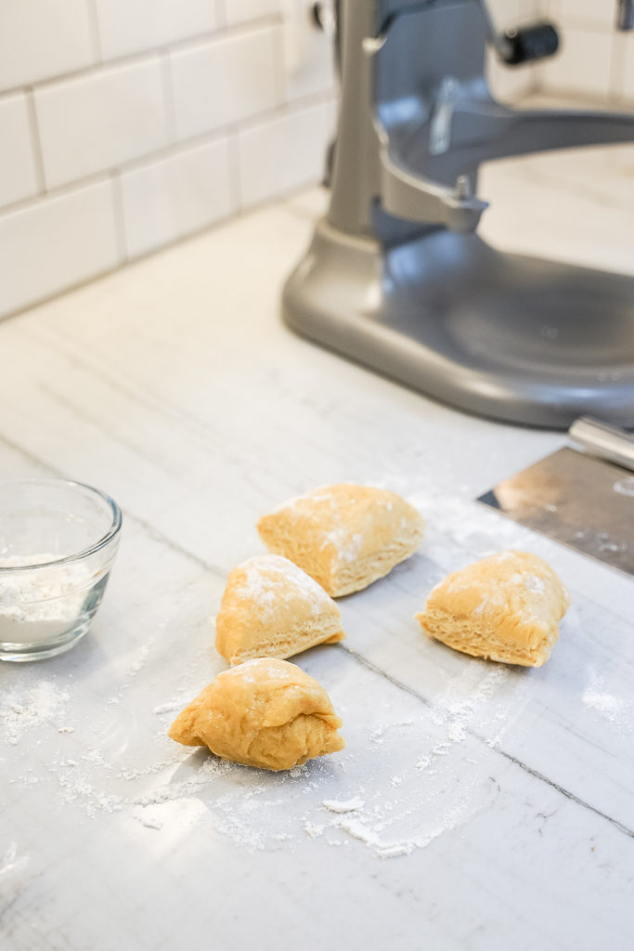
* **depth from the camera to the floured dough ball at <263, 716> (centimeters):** 80.8
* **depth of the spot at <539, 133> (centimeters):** 110.4
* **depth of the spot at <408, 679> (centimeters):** 86.6
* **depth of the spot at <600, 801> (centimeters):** 80.7
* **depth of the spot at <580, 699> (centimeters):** 85.3
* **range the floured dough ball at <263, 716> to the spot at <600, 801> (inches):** 6.7
